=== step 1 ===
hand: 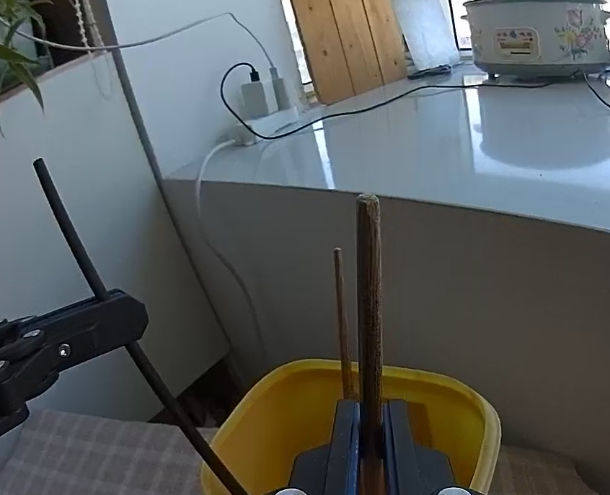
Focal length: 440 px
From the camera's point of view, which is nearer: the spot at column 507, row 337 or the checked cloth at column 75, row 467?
the spot at column 507, row 337
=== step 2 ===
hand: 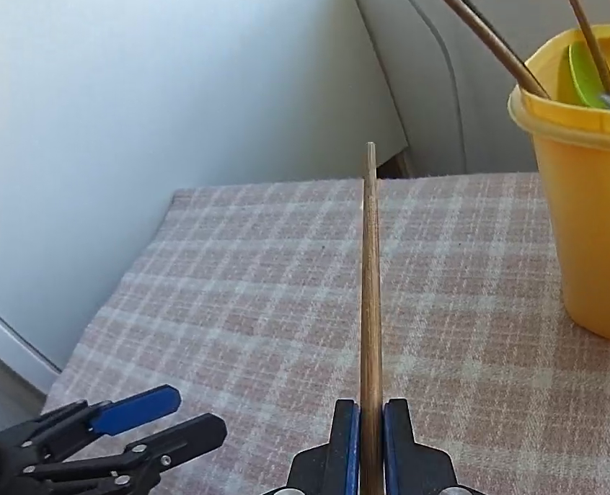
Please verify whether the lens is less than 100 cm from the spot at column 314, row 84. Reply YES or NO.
YES
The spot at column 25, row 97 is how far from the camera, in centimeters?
about 40.5 cm
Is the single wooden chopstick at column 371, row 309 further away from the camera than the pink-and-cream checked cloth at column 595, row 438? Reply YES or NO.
NO
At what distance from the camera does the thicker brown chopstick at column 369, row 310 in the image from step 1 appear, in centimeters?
about 10.4 cm
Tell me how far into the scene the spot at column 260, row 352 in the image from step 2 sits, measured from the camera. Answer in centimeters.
about 30.4 cm
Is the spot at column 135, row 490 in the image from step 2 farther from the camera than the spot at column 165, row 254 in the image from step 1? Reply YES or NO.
NO
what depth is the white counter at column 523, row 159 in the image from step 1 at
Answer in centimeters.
about 33.8 cm
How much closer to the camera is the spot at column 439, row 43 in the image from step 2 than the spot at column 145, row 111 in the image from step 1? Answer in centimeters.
10.9 cm
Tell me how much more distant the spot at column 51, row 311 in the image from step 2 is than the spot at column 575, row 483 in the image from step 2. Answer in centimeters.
about 35.7 cm
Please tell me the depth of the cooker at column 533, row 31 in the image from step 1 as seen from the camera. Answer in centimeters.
about 57.2 cm
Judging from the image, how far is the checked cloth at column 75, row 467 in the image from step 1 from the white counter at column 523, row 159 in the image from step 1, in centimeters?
about 55.3 cm
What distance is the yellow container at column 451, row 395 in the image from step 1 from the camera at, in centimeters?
about 21.5 cm
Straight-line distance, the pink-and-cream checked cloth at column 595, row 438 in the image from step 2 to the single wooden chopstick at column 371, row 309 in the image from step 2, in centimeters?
about 13.8 cm
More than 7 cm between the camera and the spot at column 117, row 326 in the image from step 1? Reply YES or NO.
YES
